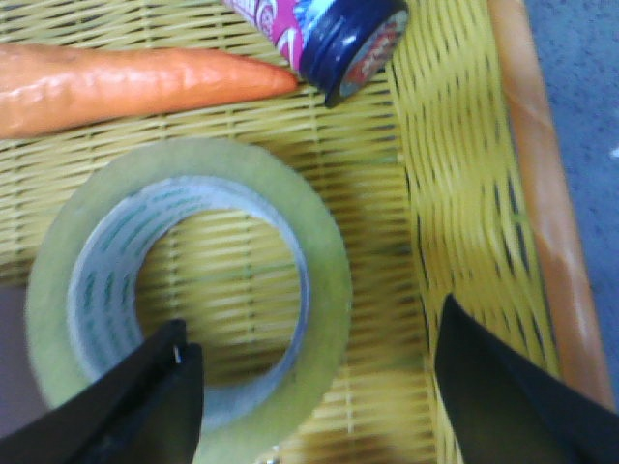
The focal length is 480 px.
Is it true that the tape at <80, 304> is anywhere but the right half of the image?
A) yes
B) no
A)

Would the centre of the photo get closer to the yellow basket at <422, 179> if the yellow basket at <422, 179> were nudged slightly leftward?
A) yes
B) no
A)

